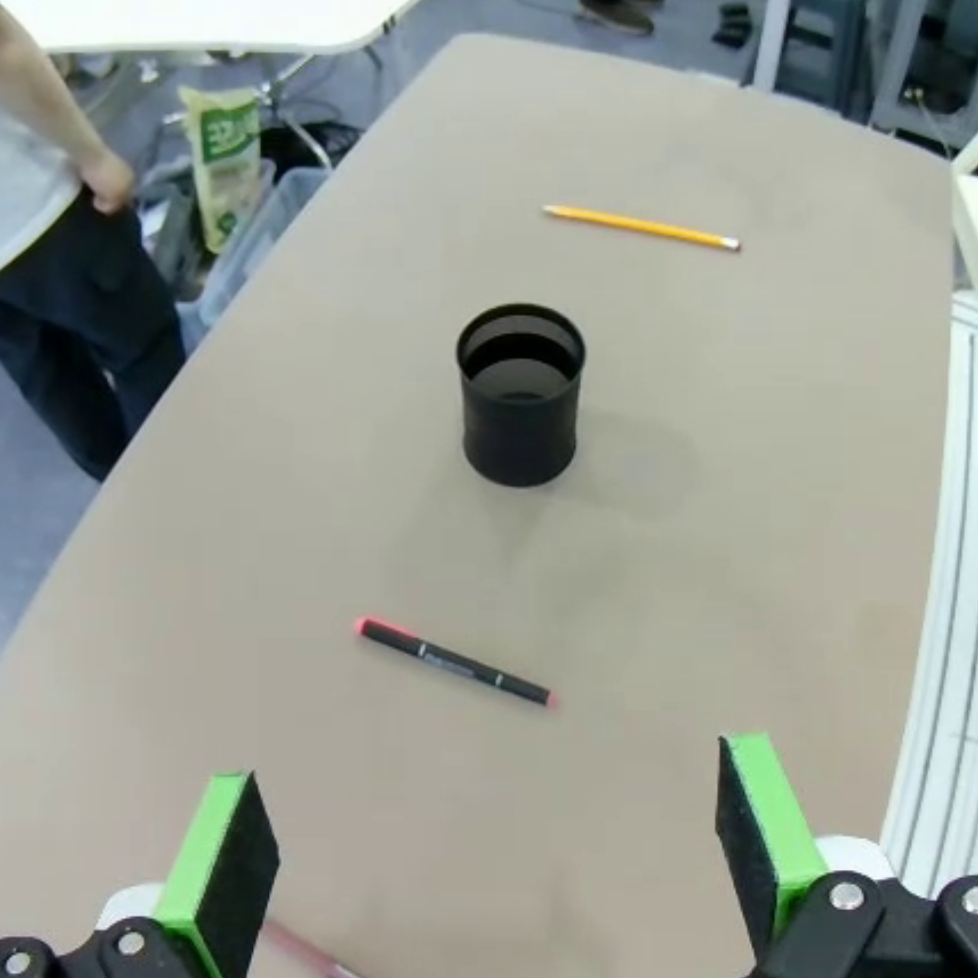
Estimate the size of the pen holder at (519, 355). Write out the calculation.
Real size ≈ 12.4 cm
Opposite edges: (520, 305), (520, 485)
Size in the image = 485 - 305 = 180 px
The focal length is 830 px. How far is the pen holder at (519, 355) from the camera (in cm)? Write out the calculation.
Distance from the camera = focal length × real size / size in the image = 830 × 12.4 / 180 = 57.2 cm
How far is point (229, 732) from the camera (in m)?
0.508
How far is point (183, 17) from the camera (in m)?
0.975
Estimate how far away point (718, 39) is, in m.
2.521
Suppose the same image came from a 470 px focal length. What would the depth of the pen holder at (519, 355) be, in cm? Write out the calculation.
Distance from the camera = focal length × real size / size in the image = 470 × 12.4 / 180 = 32.4 cm
